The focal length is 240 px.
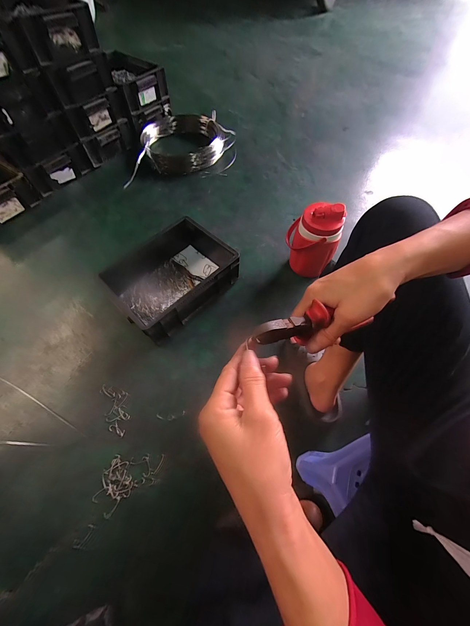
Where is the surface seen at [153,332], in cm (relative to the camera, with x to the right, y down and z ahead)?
(-20.8, 5.0, 62.2)

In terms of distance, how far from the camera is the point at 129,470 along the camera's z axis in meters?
0.54

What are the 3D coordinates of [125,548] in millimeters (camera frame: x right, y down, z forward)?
(-213, 461, 479)

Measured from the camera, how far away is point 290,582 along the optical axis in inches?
5.57

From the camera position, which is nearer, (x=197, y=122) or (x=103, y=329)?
(x=103, y=329)

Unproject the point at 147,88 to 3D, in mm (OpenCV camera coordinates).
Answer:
(-390, -999, 1091)

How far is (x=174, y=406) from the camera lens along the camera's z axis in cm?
60.2

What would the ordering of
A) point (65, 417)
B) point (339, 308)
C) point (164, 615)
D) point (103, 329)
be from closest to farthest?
point (339, 308) < point (164, 615) < point (65, 417) < point (103, 329)

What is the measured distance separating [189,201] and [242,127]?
594 millimetres

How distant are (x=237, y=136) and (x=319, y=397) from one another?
1.24 meters

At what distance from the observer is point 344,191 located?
1009 mm

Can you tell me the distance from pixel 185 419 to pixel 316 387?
0.31m

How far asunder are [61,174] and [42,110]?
21.5cm

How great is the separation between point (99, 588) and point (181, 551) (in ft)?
0.51

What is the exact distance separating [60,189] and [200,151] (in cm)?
60.7

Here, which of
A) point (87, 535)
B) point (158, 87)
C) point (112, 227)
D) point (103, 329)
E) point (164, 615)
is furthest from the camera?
point (158, 87)

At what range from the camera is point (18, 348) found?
69.1cm

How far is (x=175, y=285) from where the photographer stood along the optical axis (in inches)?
30.48

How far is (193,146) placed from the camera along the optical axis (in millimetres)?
1202

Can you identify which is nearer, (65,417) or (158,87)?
(65,417)

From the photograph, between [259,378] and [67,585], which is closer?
[259,378]

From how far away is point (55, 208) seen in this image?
3.191 feet

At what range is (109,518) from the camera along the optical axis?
49.9 cm
